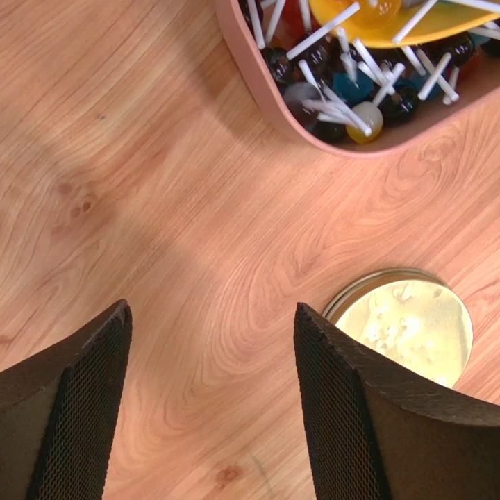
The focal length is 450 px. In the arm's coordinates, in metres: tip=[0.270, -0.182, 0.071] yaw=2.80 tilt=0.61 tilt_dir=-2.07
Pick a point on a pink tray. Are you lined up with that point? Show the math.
Pink tray: pixel (499, 71)
Going straight down, the gripper lands at: (196, 257)
Offset right in the image ≈ 0.124 m
Offset up in the image ≈ 0.083 m
Image right, in the arm's axes = (cos(yaw), sin(yaw)) = (cos(2.80), sin(2.80)) = (-0.942, 0.335)
Image up, in the arm's axes = (-sin(yaw), cos(yaw)) = (-0.335, -0.942)
Move = offset right * image right + offset up * image up = 0.124 * (-0.942, 0.335) + 0.083 * (-0.335, -0.942) = (-0.145, -0.037) m
Goal = tip + move = (0.270, -0.182) + (-0.145, -0.037) = (0.125, -0.219) m
Distance to move = sqrt((-0.145)^2 + (-0.037)^2) = 0.150 m
Lined up (within 0.02 m)? 0.150 >= 0.02, so no
